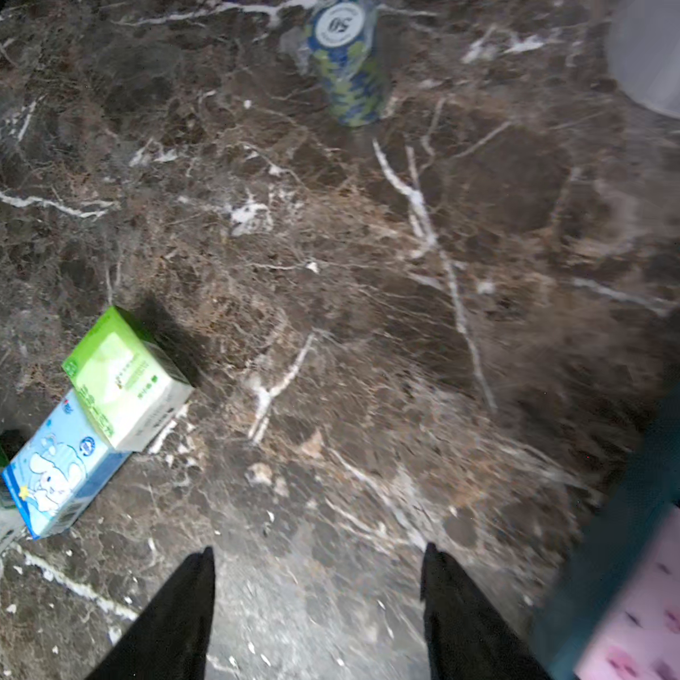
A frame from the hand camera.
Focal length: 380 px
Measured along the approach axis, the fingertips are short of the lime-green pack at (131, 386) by 13 cm.
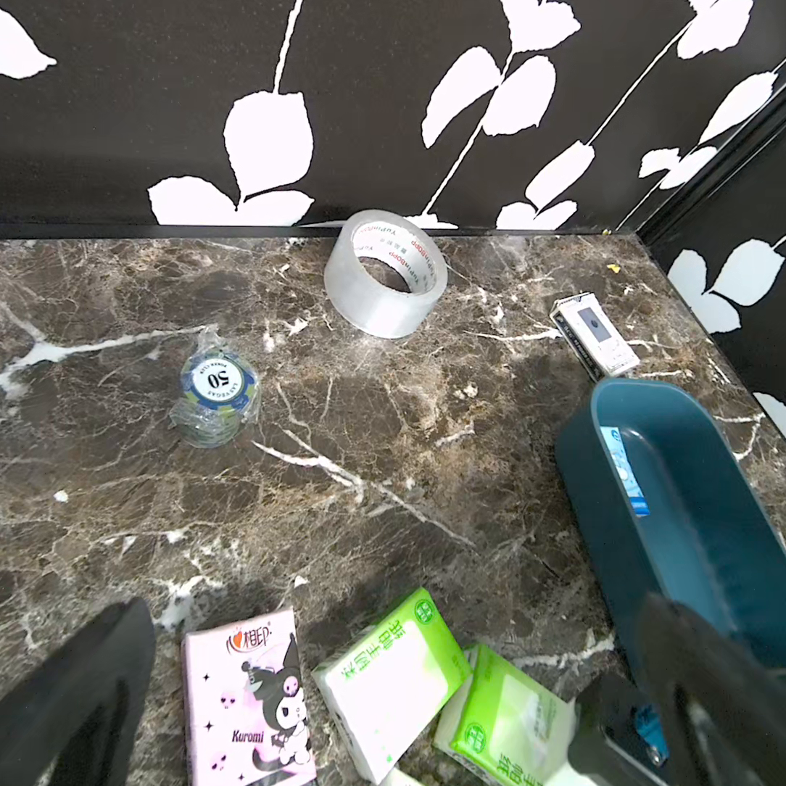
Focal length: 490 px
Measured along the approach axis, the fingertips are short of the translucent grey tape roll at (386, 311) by 31 cm.
